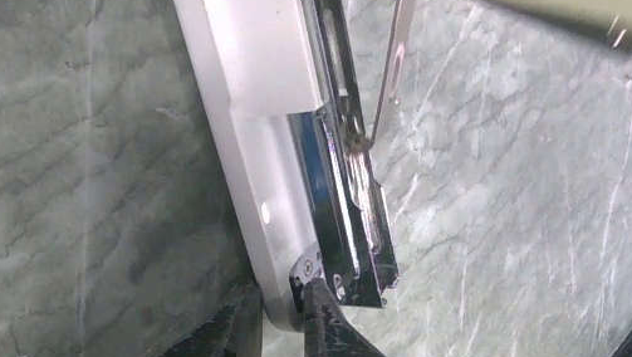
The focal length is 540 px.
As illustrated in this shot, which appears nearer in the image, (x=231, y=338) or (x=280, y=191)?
(x=231, y=338)

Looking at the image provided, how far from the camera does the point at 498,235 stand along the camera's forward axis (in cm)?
23.5

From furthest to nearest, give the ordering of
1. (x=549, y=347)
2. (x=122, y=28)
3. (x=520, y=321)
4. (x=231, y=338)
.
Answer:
(x=549, y=347) > (x=520, y=321) > (x=122, y=28) > (x=231, y=338)

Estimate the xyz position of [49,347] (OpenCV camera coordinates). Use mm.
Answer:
(-59, 38, 116)

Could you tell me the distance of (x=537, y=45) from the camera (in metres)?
0.236

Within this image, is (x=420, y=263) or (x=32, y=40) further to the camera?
(x=420, y=263)

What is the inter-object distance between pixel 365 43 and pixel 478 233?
0.099m

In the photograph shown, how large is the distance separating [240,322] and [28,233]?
4.9cm

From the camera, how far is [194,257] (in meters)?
0.138

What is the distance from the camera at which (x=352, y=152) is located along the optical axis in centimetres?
13.1

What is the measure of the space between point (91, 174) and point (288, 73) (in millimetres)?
49

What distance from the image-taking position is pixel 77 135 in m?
0.116

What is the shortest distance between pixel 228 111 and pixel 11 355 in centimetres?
7.0

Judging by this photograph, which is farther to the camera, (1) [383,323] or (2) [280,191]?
(1) [383,323]

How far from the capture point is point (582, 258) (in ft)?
0.973

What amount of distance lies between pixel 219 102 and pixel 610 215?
27.3 centimetres

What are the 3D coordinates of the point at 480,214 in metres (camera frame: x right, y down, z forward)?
(0.068, 0.015, 0.224)

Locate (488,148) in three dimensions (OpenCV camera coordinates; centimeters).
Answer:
(6.9, -1.2, 22.2)

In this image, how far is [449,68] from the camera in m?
0.198

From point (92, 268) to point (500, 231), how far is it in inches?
6.87

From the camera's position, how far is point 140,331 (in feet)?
0.427

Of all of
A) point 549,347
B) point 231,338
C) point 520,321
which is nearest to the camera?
point 231,338

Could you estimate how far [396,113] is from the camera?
0.599 feet
